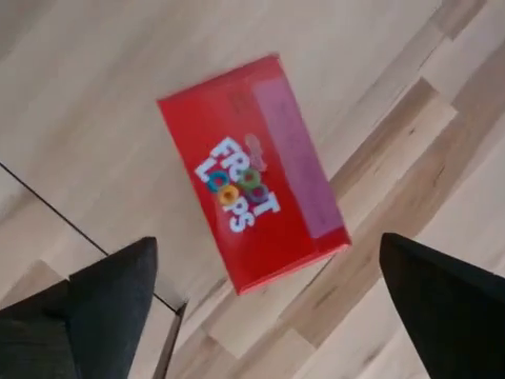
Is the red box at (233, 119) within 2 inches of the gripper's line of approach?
Yes.
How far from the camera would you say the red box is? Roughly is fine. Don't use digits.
Four inches.
